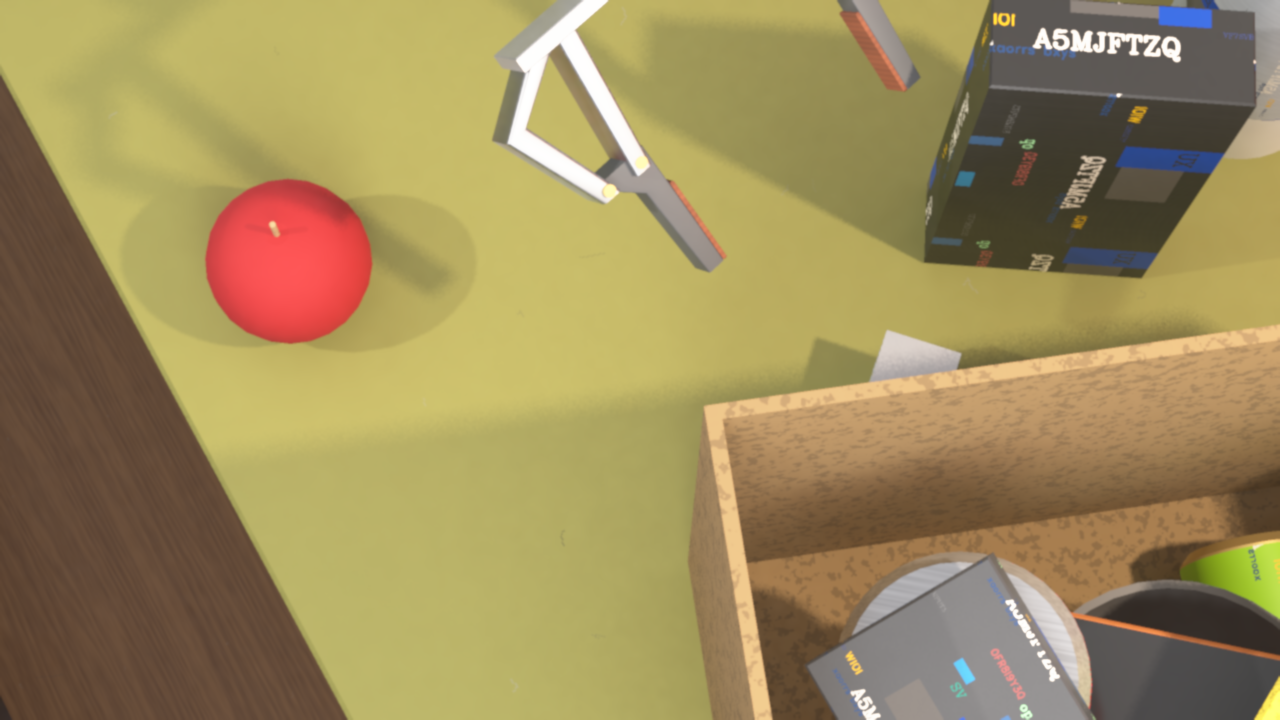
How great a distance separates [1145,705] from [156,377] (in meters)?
1.086

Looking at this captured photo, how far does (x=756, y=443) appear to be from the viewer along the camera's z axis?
2.186ft

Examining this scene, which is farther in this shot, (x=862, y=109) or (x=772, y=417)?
(x=862, y=109)

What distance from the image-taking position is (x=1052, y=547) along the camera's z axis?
2.765 ft

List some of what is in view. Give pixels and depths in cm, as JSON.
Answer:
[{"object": "box", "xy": [1086, 133], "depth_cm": 74.8}]

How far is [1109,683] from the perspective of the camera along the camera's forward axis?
72.1 cm

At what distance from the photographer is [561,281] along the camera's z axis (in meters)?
0.881

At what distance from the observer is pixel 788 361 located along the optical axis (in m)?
0.870

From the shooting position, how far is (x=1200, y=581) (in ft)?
2.625

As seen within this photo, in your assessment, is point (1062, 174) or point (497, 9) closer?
point (1062, 174)

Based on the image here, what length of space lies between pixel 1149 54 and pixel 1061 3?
3.5 centimetres

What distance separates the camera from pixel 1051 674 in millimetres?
652

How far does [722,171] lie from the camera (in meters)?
0.896

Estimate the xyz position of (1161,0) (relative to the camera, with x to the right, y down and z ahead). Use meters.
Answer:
(0.230, -0.158, 0.921)

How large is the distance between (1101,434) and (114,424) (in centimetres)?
107.3

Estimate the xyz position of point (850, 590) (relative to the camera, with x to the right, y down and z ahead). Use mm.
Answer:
(84, 92, 837)

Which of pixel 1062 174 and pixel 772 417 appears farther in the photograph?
pixel 1062 174

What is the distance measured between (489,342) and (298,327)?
0.083 meters
